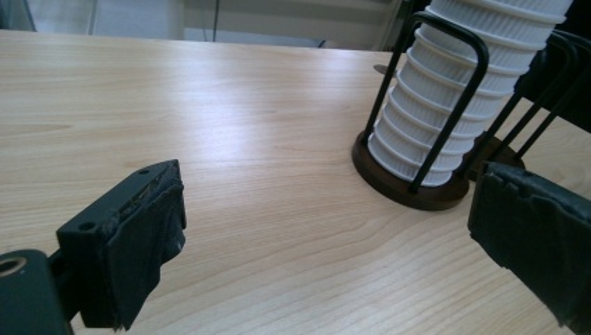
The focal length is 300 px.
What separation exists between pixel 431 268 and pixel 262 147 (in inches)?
6.22

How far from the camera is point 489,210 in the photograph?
0.269 feet

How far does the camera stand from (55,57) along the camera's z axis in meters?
0.302

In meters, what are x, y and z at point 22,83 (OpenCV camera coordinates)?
(-0.234, -0.072, 0.259)

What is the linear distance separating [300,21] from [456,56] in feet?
5.082

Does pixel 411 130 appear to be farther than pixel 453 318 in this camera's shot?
Yes

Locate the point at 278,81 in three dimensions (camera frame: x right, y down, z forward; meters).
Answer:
(-0.020, -0.104, 0.370)

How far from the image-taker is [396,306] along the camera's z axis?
173 mm

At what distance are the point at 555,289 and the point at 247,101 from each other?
0.289 meters

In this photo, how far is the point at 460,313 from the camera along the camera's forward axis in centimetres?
17.8

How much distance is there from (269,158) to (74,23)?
7.794ft

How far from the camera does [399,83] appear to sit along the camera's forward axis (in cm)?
22.9

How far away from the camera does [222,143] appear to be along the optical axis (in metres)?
0.254

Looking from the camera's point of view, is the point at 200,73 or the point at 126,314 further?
the point at 200,73

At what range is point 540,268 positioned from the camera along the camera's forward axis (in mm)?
69

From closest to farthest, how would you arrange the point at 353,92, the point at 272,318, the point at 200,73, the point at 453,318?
1. the point at 272,318
2. the point at 453,318
3. the point at 200,73
4. the point at 353,92

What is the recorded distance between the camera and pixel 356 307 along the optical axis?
0.167m
